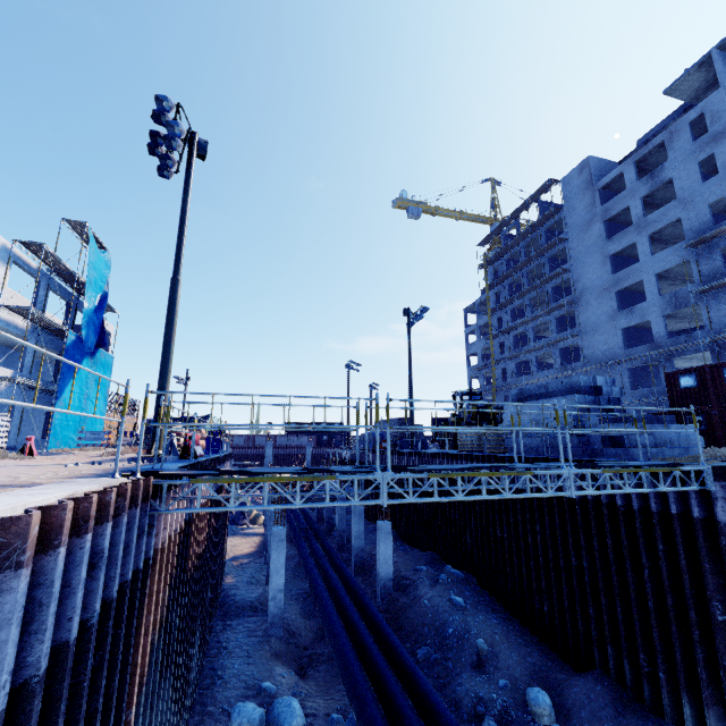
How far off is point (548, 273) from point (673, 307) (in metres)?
16.2

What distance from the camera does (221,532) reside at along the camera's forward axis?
1773 centimetres

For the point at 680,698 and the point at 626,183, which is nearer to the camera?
the point at 680,698

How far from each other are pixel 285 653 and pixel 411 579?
262 inches

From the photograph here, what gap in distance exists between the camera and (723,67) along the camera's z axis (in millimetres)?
29562

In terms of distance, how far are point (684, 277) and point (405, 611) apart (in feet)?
131

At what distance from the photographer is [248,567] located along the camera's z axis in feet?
76.7

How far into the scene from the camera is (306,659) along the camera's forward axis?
15.0m

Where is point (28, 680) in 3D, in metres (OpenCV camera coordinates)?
(-2.52, 2.39, 2.74)

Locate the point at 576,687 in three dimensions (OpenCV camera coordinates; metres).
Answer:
(6.23, 9.47, 10.58)

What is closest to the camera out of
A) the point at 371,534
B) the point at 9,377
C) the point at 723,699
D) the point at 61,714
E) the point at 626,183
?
the point at 61,714

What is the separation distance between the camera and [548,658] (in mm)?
12289

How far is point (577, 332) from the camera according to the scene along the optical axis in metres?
41.2

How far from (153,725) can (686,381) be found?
30.1m

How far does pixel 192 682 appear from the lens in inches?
433

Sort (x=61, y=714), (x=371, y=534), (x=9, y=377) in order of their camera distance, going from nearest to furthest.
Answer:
(x=61, y=714)
(x=9, y=377)
(x=371, y=534)

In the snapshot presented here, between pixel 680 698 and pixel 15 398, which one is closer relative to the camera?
pixel 680 698

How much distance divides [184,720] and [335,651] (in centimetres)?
449

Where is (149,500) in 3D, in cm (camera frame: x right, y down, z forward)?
(-316, 204, 537)

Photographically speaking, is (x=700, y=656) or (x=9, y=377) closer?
(x=700, y=656)

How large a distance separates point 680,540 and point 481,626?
807 cm

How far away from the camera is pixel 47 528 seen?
2924 mm

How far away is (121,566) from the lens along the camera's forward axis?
4625mm
